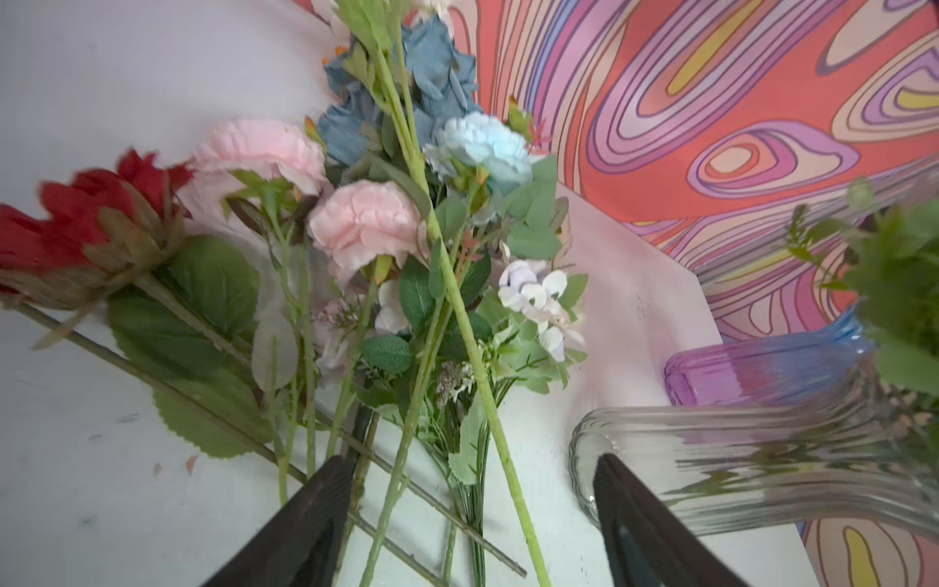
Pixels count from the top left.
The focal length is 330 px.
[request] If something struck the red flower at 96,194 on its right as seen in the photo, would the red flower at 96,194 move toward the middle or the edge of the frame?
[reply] the edge
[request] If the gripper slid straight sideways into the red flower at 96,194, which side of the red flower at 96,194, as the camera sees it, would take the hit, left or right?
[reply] right
